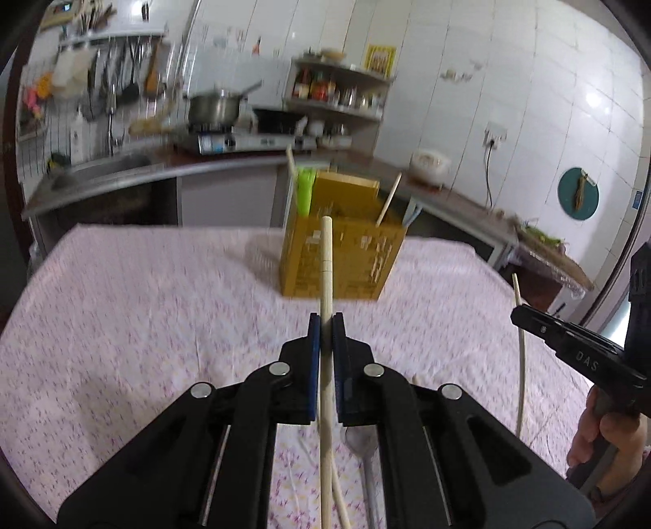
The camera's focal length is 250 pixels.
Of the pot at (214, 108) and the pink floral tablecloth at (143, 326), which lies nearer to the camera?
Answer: pink floral tablecloth
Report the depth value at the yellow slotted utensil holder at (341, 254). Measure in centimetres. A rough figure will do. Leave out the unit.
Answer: 33
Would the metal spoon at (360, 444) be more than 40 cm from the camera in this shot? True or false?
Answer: false
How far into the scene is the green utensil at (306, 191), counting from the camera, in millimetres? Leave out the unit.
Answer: 270
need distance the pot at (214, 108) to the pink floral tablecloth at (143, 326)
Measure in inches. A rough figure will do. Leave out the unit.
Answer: 40
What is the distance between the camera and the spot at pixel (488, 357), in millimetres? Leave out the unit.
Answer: 323
